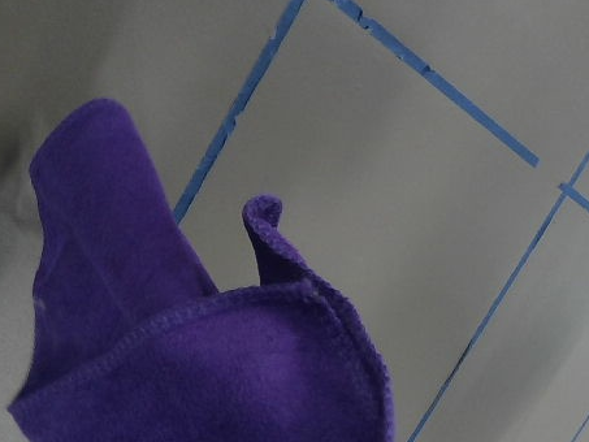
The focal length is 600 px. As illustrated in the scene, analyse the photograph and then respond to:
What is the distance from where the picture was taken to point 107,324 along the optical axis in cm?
29.1

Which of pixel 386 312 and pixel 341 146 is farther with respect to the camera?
pixel 386 312

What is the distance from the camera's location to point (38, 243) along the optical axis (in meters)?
0.38

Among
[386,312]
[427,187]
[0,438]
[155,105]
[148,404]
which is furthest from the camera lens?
[386,312]

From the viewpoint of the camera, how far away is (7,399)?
409 mm

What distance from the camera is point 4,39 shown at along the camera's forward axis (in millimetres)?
325

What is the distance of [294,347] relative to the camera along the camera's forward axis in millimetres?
209

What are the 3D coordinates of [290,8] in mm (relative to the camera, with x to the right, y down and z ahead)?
(-2, -138, 396)

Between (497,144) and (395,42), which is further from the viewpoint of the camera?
(497,144)

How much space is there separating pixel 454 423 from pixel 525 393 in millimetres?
132

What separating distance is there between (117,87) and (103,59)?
0.02 metres

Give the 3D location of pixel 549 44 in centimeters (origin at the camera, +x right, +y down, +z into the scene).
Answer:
(23.0, -15.9, 53.2)

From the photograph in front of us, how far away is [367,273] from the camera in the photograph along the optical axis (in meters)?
0.53

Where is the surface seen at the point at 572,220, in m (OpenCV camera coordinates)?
(0.318, -0.001, 0.669)

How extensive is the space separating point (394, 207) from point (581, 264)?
0.34 meters

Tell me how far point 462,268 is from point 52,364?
413mm

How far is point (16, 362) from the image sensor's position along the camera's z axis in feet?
1.31

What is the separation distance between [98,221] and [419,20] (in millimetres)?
279

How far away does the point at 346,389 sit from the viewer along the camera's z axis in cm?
19.5

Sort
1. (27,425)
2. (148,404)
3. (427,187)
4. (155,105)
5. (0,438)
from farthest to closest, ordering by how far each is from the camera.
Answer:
1. (427,187)
2. (0,438)
3. (155,105)
4. (27,425)
5. (148,404)

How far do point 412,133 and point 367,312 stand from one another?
171 mm

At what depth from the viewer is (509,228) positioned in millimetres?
612

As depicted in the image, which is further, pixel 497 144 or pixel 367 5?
pixel 497 144
